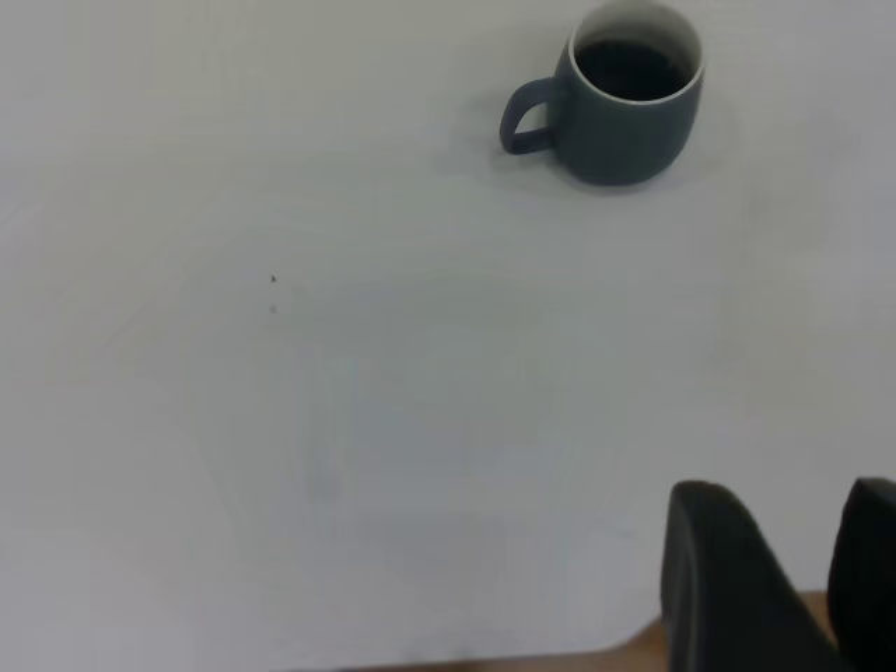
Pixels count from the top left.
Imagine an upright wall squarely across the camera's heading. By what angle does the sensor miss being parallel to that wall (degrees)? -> 68
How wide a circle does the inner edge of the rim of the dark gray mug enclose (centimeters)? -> 7.5
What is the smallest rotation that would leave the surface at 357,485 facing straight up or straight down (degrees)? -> 0
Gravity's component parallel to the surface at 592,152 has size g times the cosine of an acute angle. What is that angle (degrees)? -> 4
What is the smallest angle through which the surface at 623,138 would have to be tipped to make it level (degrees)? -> 84
